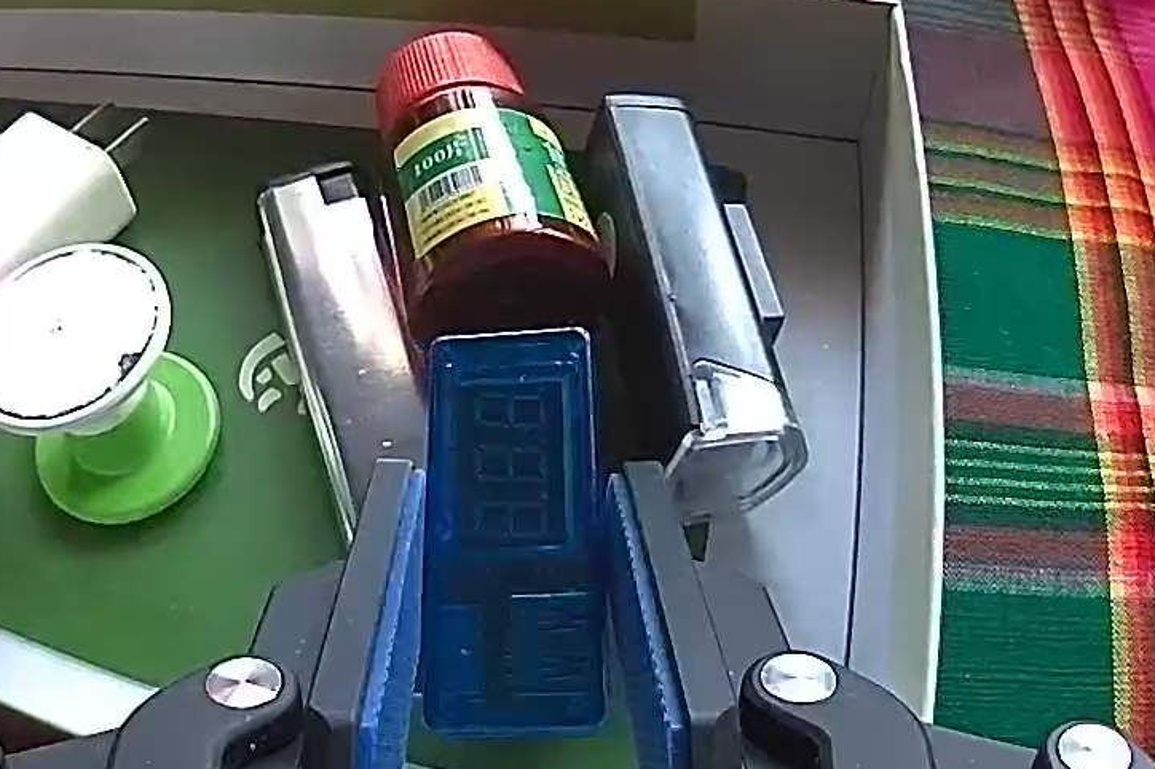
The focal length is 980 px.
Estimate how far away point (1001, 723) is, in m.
0.115
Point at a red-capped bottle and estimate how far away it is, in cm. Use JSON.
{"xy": [498, 224], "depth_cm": 13.8}
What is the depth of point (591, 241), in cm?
14.3
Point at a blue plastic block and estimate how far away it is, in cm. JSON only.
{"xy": [516, 613], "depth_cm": 11.4}
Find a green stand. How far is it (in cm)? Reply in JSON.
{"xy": [134, 469], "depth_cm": 14.4}
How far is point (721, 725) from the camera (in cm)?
7.3
